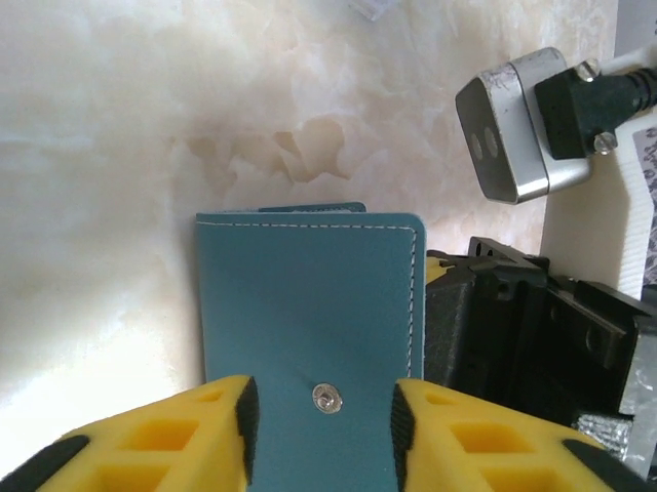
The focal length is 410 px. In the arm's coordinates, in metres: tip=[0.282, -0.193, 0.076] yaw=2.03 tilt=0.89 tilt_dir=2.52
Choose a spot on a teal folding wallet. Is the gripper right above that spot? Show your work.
Teal folding wallet: pixel (308, 298)
Going straight down, the gripper lands at: (232, 358)
Error right in the image ≈ 0.007 m
Error up in the image ≈ 0.020 m
Image right, in the arm's axes = (cos(yaw), sin(yaw)) = (cos(2.03), sin(2.03)) = (-0.443, 0.896)
Image up, in the arm's axes = (-sin(yaw), cos(yaw)) = (-0.896, -0.443)
Move = error right × image right + error up × image up = 0.007 × (-0.443, 0.896) + 0.020 × (-0.896, -0.443) = (-0.021, -0.003) m
Goal = tip + move = (0.282, -0.193) + (-0.021, -0.003) = (0.261, -0.196) m
Distance to move = √((-0.021)² + (-0.003)²) = 0.021 m
Lined up (within 0.02 m)? 0.021 ≥ 0.02, so no
